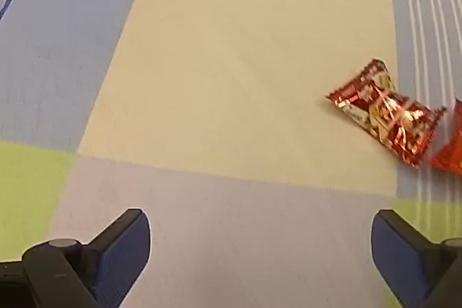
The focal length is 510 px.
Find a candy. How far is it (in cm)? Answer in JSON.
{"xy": [395, 119], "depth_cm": 23.1}
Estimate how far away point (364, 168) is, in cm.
23.1
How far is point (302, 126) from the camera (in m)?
0.24
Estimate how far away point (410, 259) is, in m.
0.11
